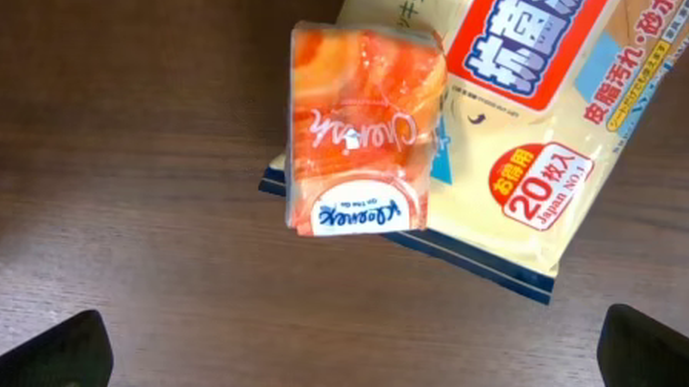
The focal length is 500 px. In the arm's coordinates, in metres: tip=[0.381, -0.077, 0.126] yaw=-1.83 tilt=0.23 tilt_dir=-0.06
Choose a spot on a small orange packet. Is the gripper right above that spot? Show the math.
Small orange packet: at (365, 126)
Where the gripper would land: (367, 199)
Offset right in the picture ≈ -0.001 m
Offset up in the picture ≈ 0.026 m
Picture right, in the arm's axes = (cos(yaw), sin(yaw)) = (cos(-1.83), sin(-1.83)) = (-0.256, -0.967)
Picture up, in the arm's axes = (-sin(yaw), cos(yaw)) = (0.967, -0.256)
Move = offset right × picture right + offset up × picture up = -0.001 × (-0.256, -0.967) + 0.026 × (0.967, -0.256) = (0.025, -0.006) m
New position = tip + move = (0.381, -0.077) + (0.025, -0.006) = (0.406, -0.083) m
Distance to move = √(0.025² + (-0.006)²) = 0.026 m
Lined up (within 0.02 m)? 0.026 ≥ 0.02, so no
